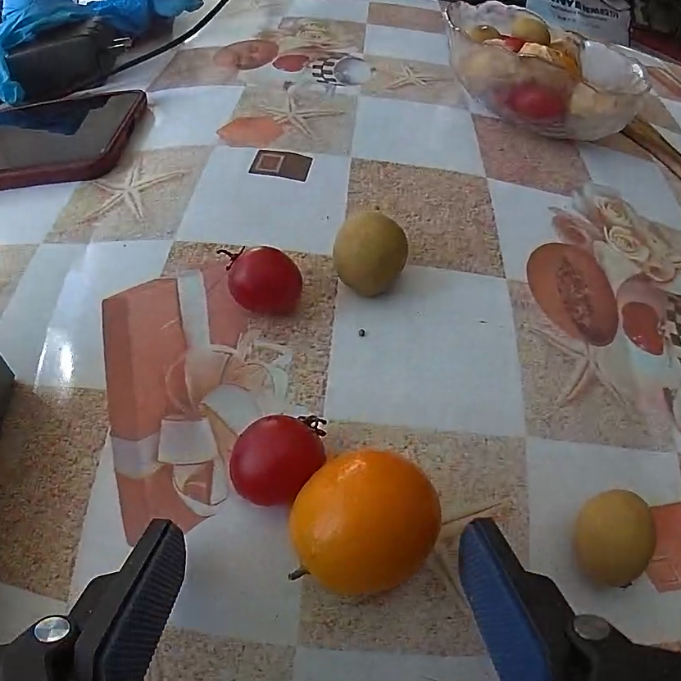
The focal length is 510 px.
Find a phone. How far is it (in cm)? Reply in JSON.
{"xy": [16, 148], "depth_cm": 20.6}
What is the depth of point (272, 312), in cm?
16.1
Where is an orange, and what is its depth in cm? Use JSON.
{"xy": [365, 523], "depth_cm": 10.4}
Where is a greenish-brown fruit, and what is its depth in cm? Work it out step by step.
Position in the image: (370, 252)
Edges: (346, 287), (392, 219)
Span in pixels = √((392 − 346)² + (287 − 219)²) = 82 px
True span ≈ 2.7 cm
Depth = focal length × true span ÷ span in pixels = 510 × 2.7 ÷ 82 = 16.8 cm
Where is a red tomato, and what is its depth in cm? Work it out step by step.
Position in the image: (276, 460)
Edges: (277, 414), (277, 506)
Span in pixels = 506 − 414 = 92 px
True span ≈ 2.4 cm
Depth = focal length × true span ÷ span in pixels = 510 × 2.4 ÷ 92 = 13.3 cm
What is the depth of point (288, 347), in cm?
16.0
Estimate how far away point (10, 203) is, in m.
0.196
